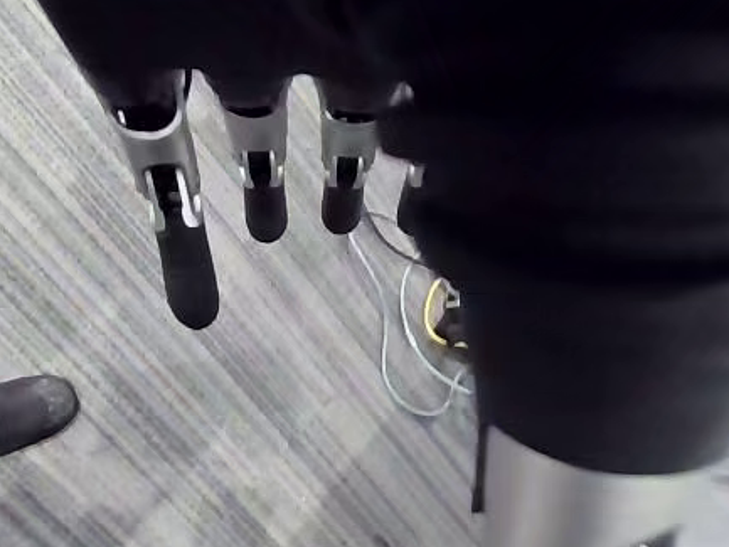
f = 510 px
**Camera distance of pixel (718,419)?
A: 6.6 centimeters
B: 9.8 centimeters
C: 14.5 centimeters
D: 4.5 centimeters**
A

**Which is the more faraway one, pixel (500,273) or pixel (83,468)?
A: pixel (500,273)
B: pixel (83,468)**
B

**Camera-to-pixel (36,243) range?
A: 52.1 centimeters
B: 33.6 centimeters
C: 14.0 centimeters
D: 21.7 centimeters**
A

